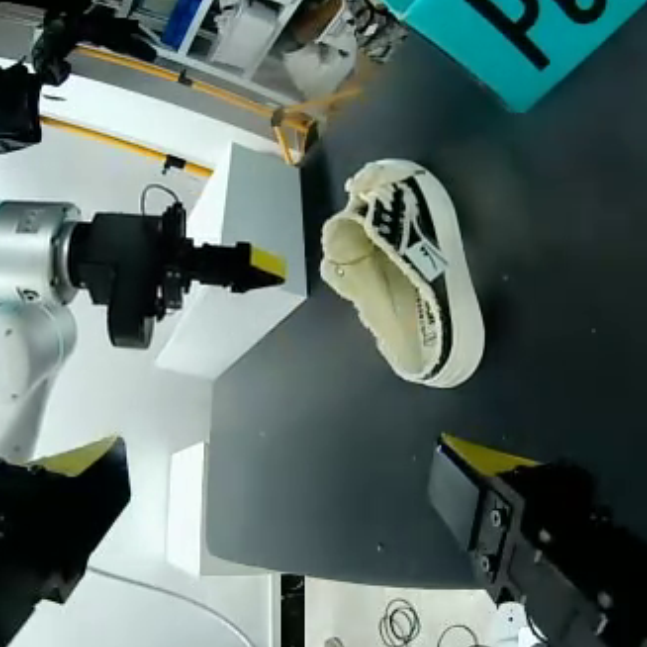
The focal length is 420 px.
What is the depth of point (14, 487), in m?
0.07
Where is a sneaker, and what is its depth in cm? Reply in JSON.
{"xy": [380, 238], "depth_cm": 33.1}
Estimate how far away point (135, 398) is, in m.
1.61
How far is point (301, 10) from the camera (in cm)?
220.3
